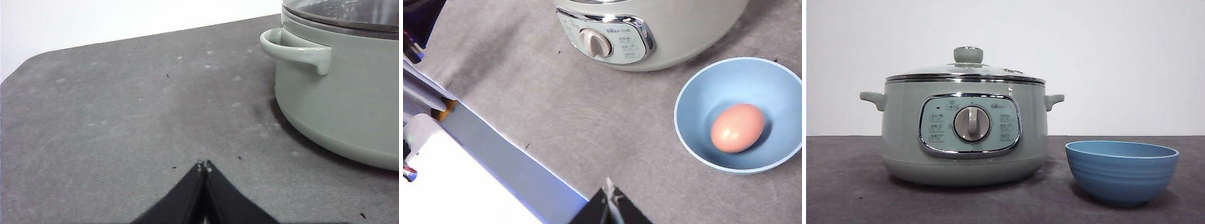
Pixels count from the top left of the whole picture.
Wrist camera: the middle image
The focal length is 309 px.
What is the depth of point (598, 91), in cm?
43.0
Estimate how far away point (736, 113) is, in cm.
31.1
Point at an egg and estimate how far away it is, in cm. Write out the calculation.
Pixel: (736, 128)
Opposite edges: (737, 104), (737, 152)
Apparent size = 152 - 104 = 48 px
Real size: about 4.9 cm
Depth = focal length * real size / apparent size = 309 * 4.9 / 48 = 31.5 cm
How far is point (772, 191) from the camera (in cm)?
30.8
